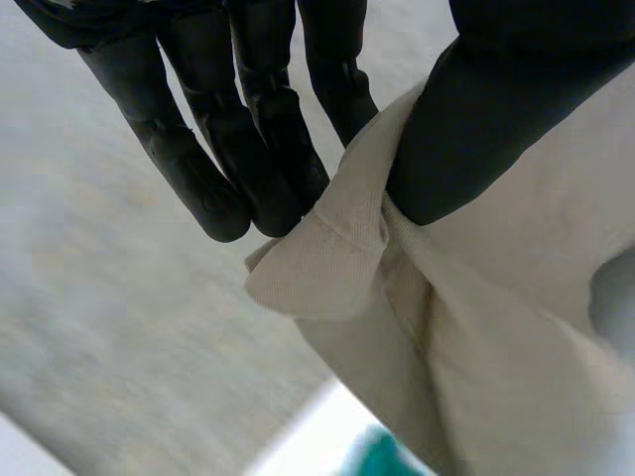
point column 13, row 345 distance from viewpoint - 51 centimeters
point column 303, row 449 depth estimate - 49 centimeters
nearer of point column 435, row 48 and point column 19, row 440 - point column 19, row 440
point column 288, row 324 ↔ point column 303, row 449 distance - 17 centimeters
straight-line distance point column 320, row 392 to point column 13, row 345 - 42 centimeters
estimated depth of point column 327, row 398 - 55 centimeters
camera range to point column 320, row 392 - 58 centimeters
